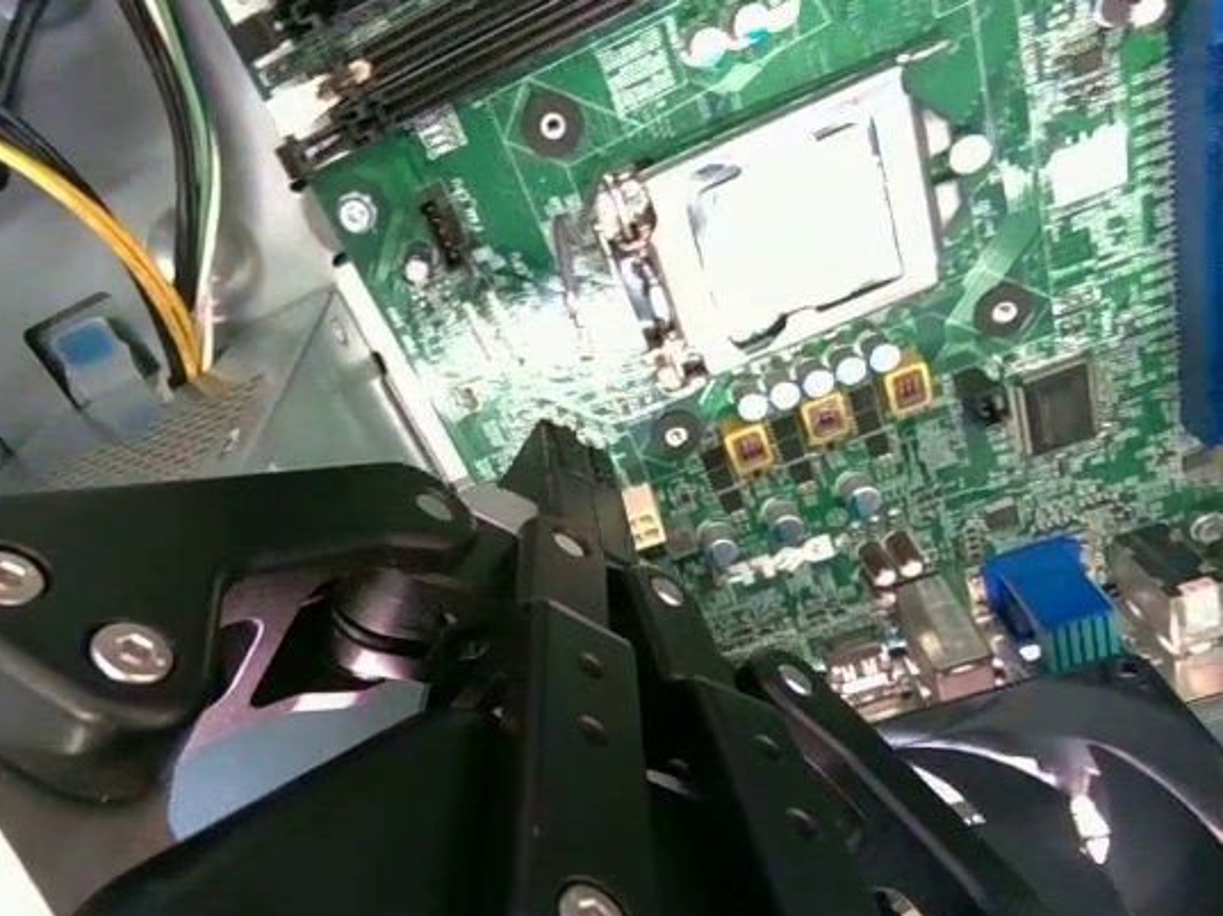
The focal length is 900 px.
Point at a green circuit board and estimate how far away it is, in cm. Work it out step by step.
Pixel: (518, 340)
Endpoints: (413, 365), (1171, 279)
Size in the image = √((1171 − 413)² + (365 − 279)²) = 763 px
Physical size ≈ 16.6 cm
Distance from the camera = focal length × physical size / size in the image = 900 × 16.6 / 763 = 19.6 cm
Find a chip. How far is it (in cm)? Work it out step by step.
Pixel: (1057, 399)
Endpoints: (1020, 410), (1095, 402)
Size in the image = √((1095 − 1020)² + (410 − 402)²) = 75 px
Physical size ≈ 1.7 cm
Distance from the camera = focal length × physical size / size in the image = 900 × 1.7 / 75 = 20.4 cm
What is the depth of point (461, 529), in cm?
11.4
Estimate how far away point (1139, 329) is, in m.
0.198
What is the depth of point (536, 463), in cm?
15.1
